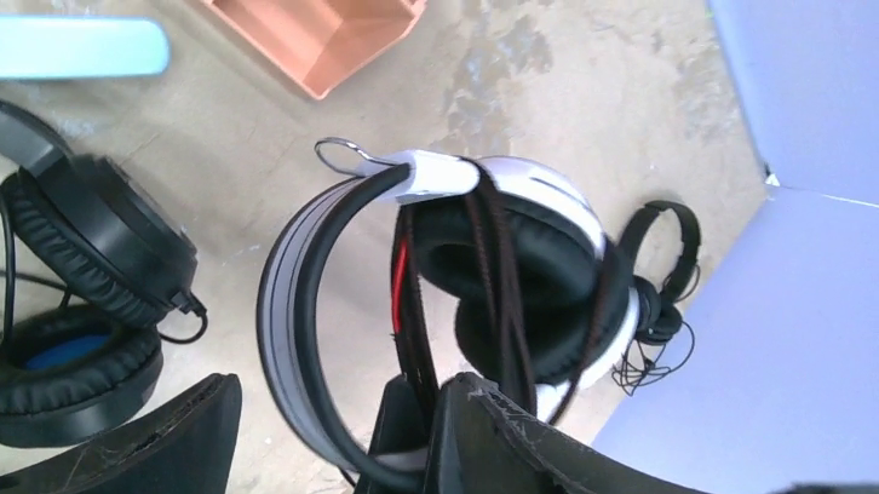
How far is the blue-banded headset located at (57, 382) in front of your fingers, counting only the direction they point? I need it in cm. A rough figure will do. Looking down the gripper's axis, the fingertips are behind the blue-banded headset located at (57, 382) by 6 centimeters.
The peach desk organizer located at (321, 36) right of the gripper? (yes/no) No
Horizontal alignment with the blue-banded headset located at (57, 382) requires moving which way, left or right? The blue-banded headset located at (57, 382) is positioned to the gripper's left.
What depth does the camera see the peach desk organizer at? I need it in cm. A rough figure will do. The distance between the camera and the peach desk organizer comes out to 35 centimeters.
